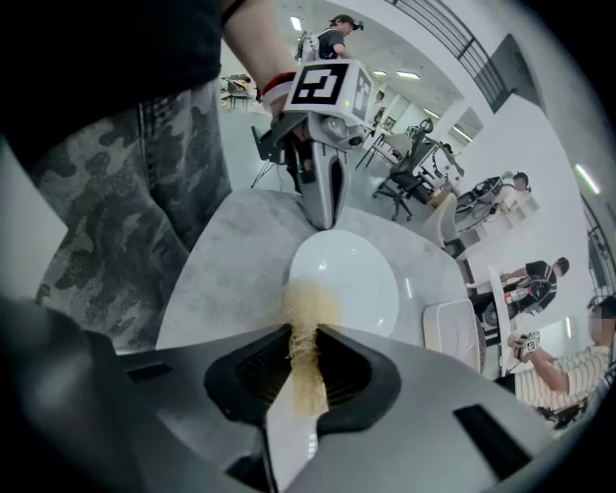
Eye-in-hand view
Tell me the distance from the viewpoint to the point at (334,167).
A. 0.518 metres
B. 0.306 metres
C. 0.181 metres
C
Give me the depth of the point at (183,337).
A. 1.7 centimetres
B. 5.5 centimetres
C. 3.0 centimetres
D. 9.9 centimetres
D
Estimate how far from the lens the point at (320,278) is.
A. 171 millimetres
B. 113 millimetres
A
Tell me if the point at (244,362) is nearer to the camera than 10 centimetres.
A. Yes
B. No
A
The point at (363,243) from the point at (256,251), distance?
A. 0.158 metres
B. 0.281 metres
A
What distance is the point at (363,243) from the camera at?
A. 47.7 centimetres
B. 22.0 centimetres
B
